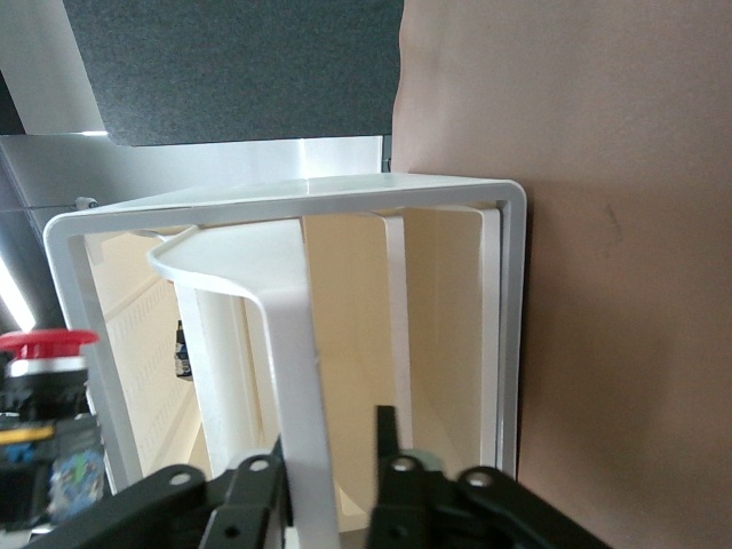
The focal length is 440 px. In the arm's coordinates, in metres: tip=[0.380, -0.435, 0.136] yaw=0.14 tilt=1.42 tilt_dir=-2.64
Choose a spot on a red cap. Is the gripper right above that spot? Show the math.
Red cap: at (46, 344)
Spot straight below the gripper: (677, 398)
Error right in the image ≈ -0.117 m
Error up in the image ≈ -0.013 m (measured parallel to the ground, though from here the point appears above the landing spot)
Image right, in the arm's axes = (cos(yaw), sin(yaw)) = (cos(0.14), sin(0.14)) = (0.990, 0.140)
Image up, in the arm's axes = (-sin(yaw), cos(yaw)) = (-0.140, 0.990)
Move = error right × image right + error up × image up = -0.117 × (0.990, 0.140) + (-0.013) × (-0.140, 0.990) = (-0.114, -0.029) m
Goal = tip + move = (0.380, -0.435) + (-0.114, -0.029) = (0.266, -0.464) m
Length of the move = √((-0.114)² + (-0.029)²) = 0.118 m
Lined up (within 0.02 m)? 0.118 ≥ 0.02, so no
